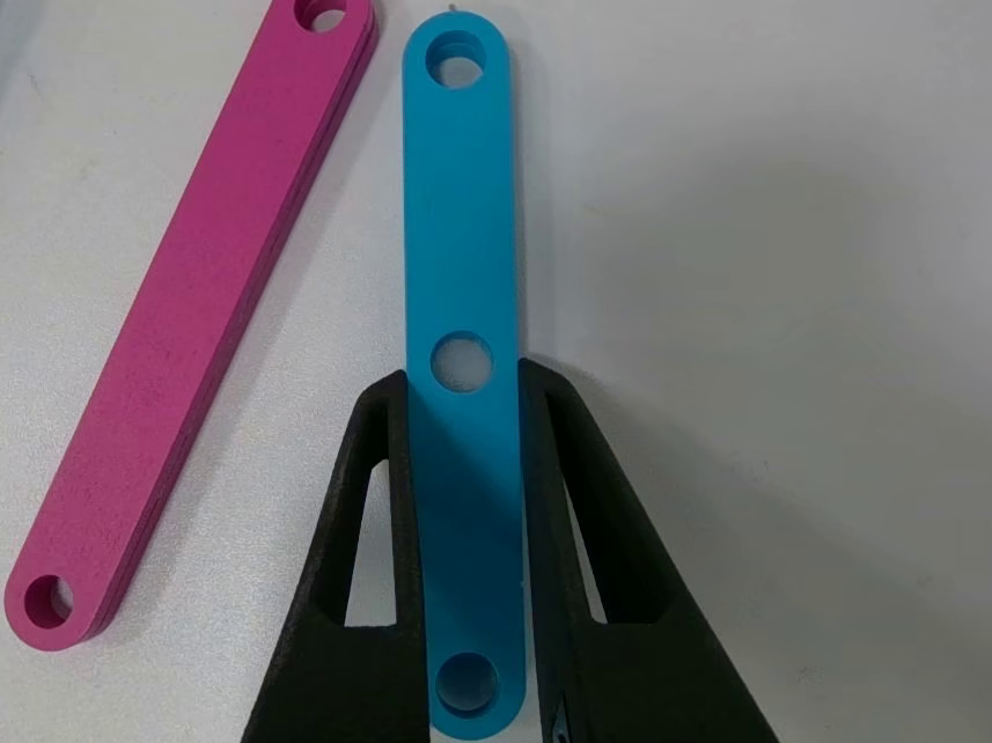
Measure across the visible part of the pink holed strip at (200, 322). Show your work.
True span ≈ 2.0 cm
Edges: (137, 294), (240, 341)
Apparent span = √((240 − 137)² + (341 − 294)²) = 113 px
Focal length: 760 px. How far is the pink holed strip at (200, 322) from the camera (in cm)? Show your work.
Depth = focal length × true span ÷ apparent span = 760 × 2.0 ÷ 113 = 13.5 cm
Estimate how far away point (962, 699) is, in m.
0.113
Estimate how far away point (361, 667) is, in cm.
8.2
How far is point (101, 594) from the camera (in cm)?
12.6
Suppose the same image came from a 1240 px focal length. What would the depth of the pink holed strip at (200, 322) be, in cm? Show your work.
Depth = focal length × true span ÷ apparent span = 1240 × 2.0 ÷ 113 = 21.9 cm
